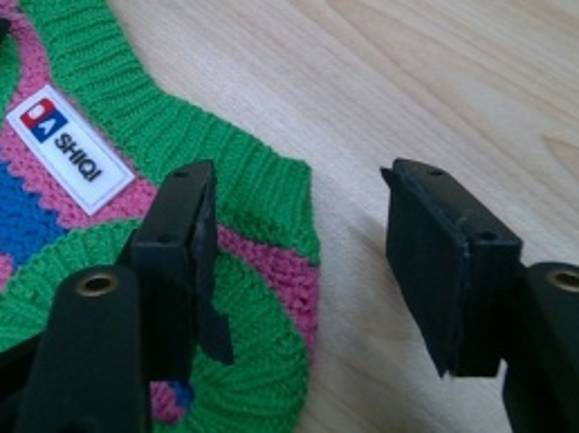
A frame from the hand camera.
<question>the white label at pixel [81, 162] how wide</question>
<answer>1.4 cm</answer>
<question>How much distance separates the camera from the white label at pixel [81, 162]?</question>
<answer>12.0 cm</answer>
